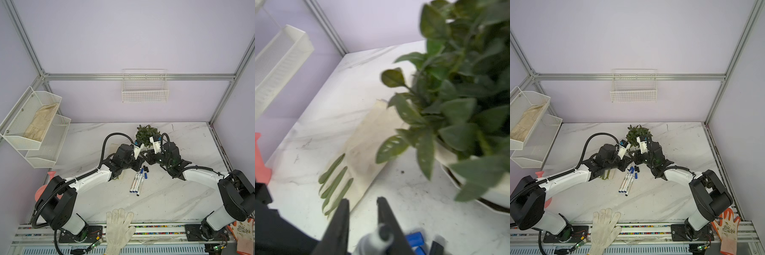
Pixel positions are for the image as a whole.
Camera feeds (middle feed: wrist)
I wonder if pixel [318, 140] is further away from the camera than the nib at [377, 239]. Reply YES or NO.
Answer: YES
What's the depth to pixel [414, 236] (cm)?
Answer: 19.9cm
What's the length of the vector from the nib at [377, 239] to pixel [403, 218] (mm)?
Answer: 181mm
